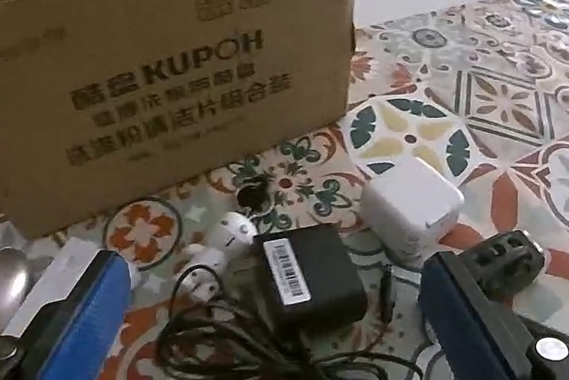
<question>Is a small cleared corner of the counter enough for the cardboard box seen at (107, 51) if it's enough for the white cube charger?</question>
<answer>no</answer>
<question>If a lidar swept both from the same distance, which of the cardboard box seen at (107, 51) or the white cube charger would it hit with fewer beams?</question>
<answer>the white cube charger</answer>
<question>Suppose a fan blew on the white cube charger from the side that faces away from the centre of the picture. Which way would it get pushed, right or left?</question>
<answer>left</answer>
